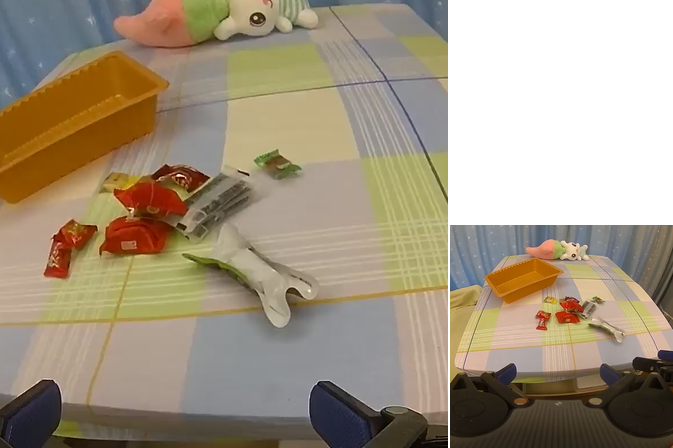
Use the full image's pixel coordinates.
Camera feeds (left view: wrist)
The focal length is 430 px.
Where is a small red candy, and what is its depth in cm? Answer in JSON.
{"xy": [67, 248], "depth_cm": 40.5}
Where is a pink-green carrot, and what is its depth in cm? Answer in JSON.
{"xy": [173, 15], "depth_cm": 64.0}
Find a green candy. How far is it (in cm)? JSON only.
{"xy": [277, 165], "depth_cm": 39.8}
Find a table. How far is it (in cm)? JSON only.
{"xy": [416, 346], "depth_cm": 25.9}
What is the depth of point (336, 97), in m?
0.486
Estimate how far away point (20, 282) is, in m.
0.415
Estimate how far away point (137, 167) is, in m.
0.492
